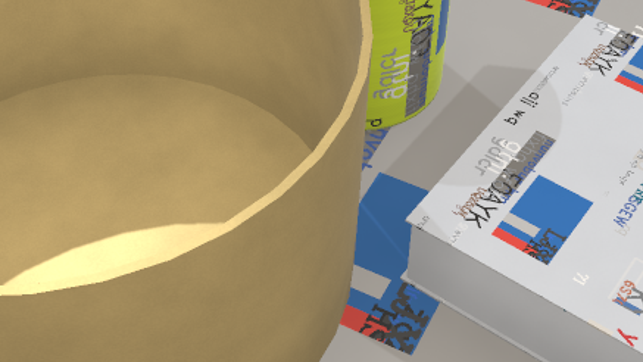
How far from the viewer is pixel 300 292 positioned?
1.105 ft

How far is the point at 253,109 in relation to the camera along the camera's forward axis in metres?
0.46

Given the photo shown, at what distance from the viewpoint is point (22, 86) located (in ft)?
1.54

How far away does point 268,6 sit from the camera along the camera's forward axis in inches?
16.50

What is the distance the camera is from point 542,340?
1.255ft

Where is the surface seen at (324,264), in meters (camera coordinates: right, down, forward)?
(0.001, 0.026, 0.344)

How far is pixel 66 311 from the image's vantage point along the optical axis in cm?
27.7

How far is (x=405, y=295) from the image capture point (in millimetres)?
407

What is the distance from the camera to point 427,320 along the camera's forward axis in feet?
1.31

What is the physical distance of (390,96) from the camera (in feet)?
1.46
